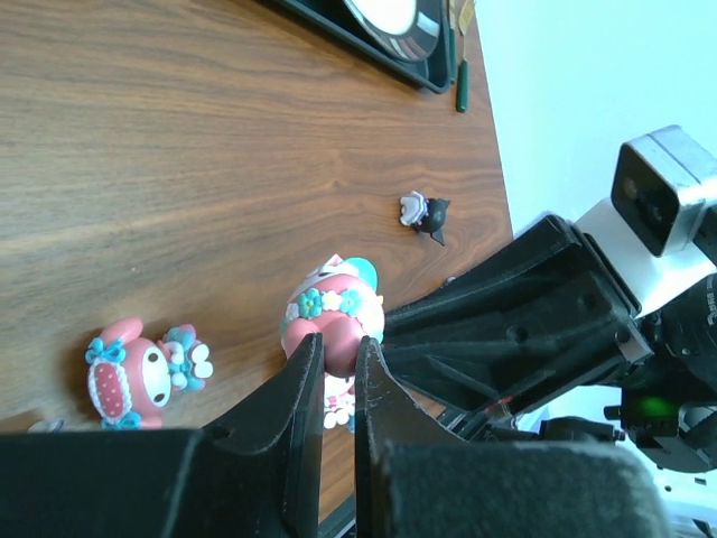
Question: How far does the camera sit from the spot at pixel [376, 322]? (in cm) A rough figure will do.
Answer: 17

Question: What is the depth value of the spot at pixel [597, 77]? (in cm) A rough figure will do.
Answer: 64

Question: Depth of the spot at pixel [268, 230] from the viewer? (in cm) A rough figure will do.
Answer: 32

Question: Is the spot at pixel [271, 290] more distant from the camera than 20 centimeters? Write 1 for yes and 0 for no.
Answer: 1

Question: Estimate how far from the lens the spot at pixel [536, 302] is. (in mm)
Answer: 201

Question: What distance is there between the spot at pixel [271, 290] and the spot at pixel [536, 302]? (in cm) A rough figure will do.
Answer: 18

